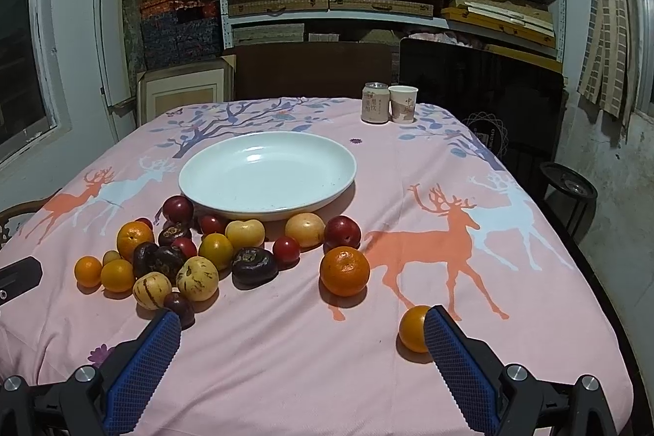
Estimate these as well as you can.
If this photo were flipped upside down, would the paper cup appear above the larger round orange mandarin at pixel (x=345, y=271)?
no

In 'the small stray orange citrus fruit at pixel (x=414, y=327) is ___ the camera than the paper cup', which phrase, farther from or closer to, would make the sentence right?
closer to

